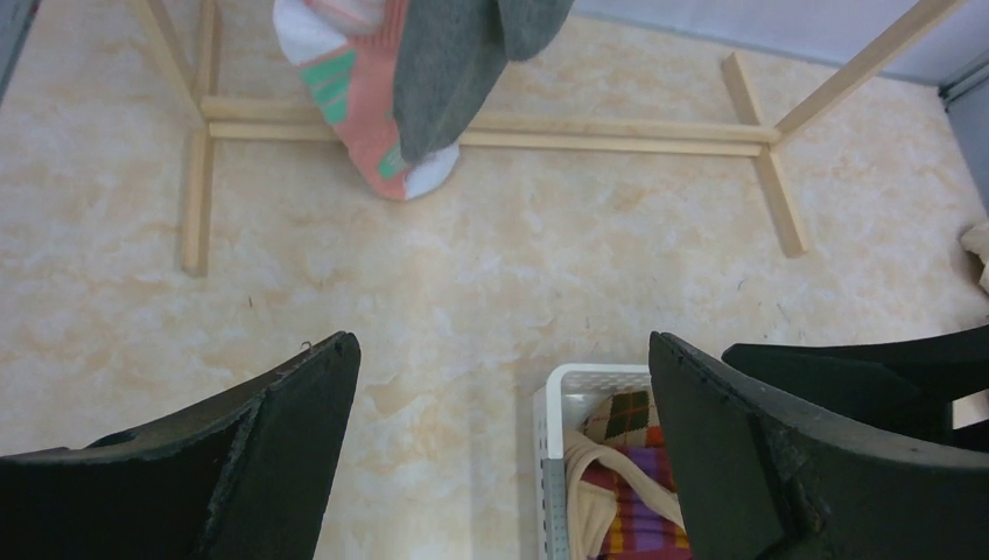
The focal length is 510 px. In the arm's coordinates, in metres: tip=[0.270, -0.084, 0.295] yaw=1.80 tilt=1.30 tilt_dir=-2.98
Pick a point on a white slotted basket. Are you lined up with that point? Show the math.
White slotted basket: pixel (582, 384)
Where the gripper would land if lowered vertically: (418, 444)
Error right in the image: about 0.123 m
Error up in the image: about 0.045 m
Image right, in the arm's axes = (cos(yaw), sin(yaw)) = (cos(1.80), sin(1.80)) = (-0.227, 0.974)
Image up, in the arm's axes = (-sin(yaw), cos(yaw)) = (-0.974, -0.227)
Move = error right * image right + error up * image up = 0.123 * (-0.227, 0.974) + 0.045 * (-0.974, -0.227) = (-0.072, 0.110) m
Target = tip + move = (0.270, -0.084) + (-0.072, 0.110) = (0.198, 0.026) m
Distance to move = sqrt((-0.072)^2 + 0.110^2) = 0.131 m
Lined up (within 0.02 m)? 0.131 >= 0.02, so no
